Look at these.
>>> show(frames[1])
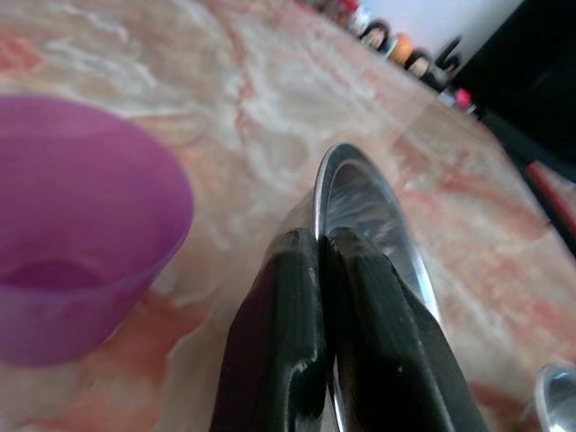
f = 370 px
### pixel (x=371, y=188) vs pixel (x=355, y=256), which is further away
Pixel (x=371, y=188).

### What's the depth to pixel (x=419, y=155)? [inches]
19.1 inches.

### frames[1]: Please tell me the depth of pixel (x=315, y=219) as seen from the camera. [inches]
4.2 inches.

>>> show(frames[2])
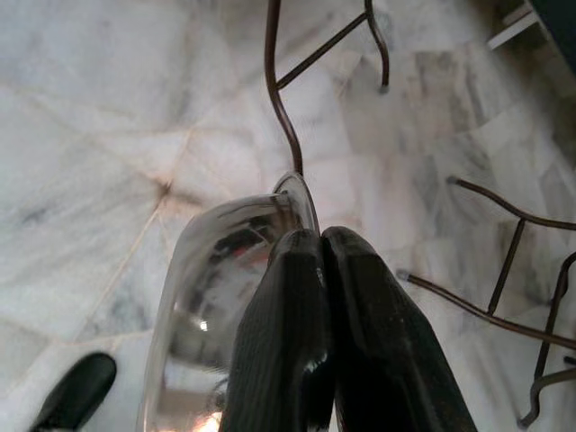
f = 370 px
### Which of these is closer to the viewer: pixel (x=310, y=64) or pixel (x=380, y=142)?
Pixel (x=310, y=64).

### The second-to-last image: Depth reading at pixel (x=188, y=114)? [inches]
11.1 inches.

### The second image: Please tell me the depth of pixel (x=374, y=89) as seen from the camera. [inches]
42.7 inches.

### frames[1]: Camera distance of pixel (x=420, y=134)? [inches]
21.8 inches.

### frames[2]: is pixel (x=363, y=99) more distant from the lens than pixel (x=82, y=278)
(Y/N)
Y.

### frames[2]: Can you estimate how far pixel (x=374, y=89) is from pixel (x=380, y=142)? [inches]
6.7 inches.

